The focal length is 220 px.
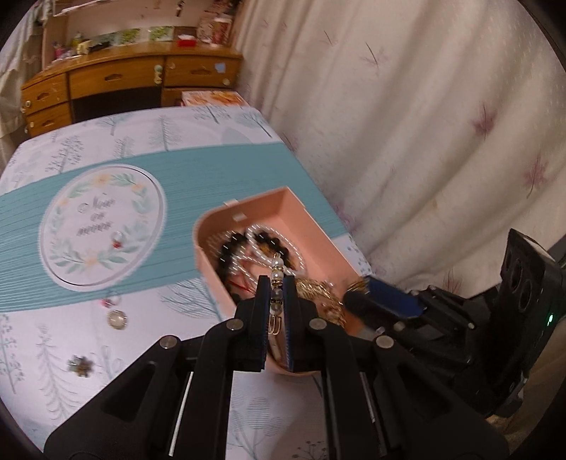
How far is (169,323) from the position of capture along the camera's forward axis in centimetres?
17.4

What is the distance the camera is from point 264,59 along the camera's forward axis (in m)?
0.710

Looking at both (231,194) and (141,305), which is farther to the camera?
(231,194)

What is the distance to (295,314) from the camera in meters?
0.083

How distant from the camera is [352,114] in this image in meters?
0.377

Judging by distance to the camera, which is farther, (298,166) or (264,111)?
(264,111)

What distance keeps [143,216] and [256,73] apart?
83.4 centimetres

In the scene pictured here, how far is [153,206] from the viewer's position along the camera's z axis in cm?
24.9

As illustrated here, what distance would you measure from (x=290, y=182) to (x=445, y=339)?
316 mm

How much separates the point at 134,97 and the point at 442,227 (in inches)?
46.47

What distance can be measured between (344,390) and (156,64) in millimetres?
1107

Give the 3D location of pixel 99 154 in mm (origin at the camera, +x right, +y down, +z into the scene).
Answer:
(-314, -120, 274)

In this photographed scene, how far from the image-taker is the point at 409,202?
322 mm

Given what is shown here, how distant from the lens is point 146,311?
0.568 ft

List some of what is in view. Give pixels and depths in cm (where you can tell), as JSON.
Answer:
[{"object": "round wreath medallion", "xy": [102, 226], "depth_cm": 20.6}, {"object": "black bead bracelet", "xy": [226, 254]}, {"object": "open salmon-pink cardboard box", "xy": [283, 201], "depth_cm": 28.2}, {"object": "red stone", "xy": [116, 240], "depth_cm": 20.5}]

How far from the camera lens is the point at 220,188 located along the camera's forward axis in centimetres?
30.4

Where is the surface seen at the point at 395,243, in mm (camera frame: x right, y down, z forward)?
(198, 37, 327)

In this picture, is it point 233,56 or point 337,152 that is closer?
point 337,152
